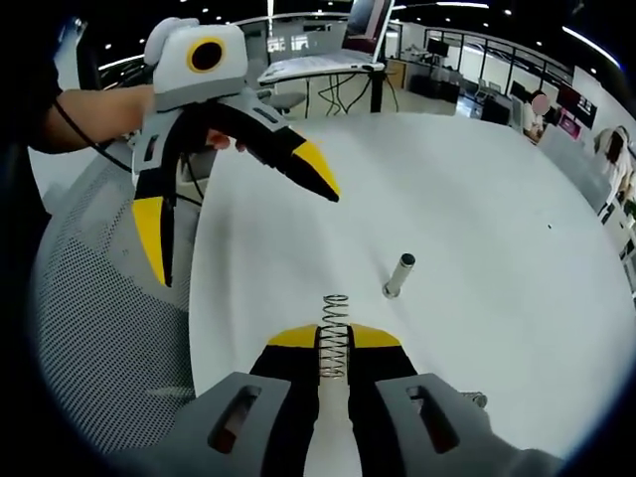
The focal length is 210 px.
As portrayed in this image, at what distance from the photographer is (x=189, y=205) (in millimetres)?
266

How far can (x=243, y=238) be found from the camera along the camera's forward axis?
236mm

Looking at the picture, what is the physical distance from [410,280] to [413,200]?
0.126 m

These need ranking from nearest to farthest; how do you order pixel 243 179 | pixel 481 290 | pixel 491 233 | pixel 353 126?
1. pixel 481 290
2. pixel 491 233
3. pixel 243 179
4. pixel 353 126

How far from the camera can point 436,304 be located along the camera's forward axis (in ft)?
0.588

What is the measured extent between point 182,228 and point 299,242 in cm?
16.9

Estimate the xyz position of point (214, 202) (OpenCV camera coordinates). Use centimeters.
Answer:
(-17.0, -4.9, 28.3)

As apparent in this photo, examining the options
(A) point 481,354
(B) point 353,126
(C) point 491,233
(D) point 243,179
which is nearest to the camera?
(A) point 481,354

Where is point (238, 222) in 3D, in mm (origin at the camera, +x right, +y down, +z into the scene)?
(-115, -16, 254)

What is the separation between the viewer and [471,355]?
14.1 centimetres

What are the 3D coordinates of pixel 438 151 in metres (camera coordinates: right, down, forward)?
(0.235, -0.174, 0.375)

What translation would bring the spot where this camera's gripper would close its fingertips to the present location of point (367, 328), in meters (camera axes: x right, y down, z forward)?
(0.017, -0.012, -0.024)

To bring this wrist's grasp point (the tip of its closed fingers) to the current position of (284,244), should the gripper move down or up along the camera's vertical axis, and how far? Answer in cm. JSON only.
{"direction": "up", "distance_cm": 5.0}

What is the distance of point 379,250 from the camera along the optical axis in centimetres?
22.3

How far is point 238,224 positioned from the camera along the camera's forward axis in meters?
0.252

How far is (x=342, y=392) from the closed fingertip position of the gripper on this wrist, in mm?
66

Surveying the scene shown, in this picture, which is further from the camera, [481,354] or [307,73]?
[307,73]

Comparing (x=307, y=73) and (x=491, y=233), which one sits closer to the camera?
(x=491, y=233)

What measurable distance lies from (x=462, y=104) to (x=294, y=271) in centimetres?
519.9

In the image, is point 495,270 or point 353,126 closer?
point 495,270

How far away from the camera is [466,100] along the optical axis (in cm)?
331.3

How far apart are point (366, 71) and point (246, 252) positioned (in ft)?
1.357

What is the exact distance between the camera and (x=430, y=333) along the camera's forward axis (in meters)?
0.162

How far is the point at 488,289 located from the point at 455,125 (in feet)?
1.845

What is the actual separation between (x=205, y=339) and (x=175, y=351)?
0.168ft

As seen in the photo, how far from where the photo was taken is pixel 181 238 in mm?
232

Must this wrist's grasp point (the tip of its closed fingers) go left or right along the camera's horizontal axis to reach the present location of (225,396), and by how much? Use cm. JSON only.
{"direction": "left", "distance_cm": 3.5}
